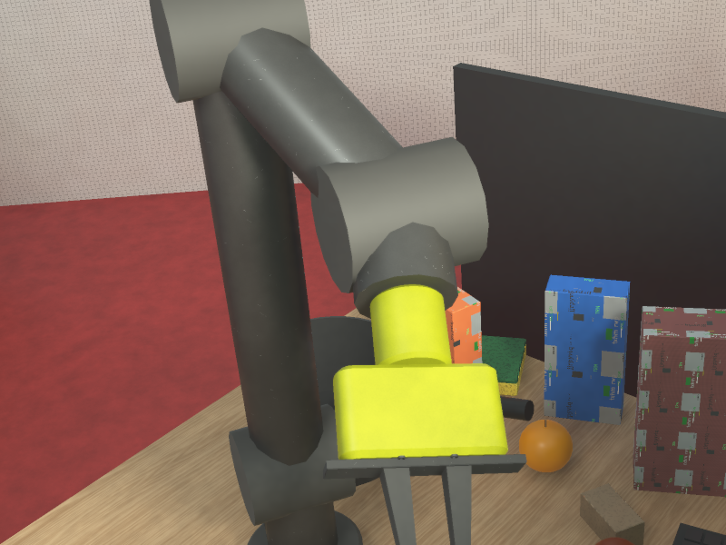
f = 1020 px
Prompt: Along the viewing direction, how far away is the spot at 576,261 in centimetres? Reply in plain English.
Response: Roughly 156.8 cm from the viewpoint.

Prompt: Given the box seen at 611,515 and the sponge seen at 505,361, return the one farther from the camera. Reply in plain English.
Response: Farther: the sponge

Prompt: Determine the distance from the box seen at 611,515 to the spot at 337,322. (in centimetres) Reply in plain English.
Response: Approximately 41.9 cm.

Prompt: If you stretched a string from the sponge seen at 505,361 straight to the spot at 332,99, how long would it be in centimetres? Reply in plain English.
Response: It's about 68.4 cm.

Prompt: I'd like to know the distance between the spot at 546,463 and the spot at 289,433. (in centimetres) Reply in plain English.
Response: They're about 35.2 cm apart.

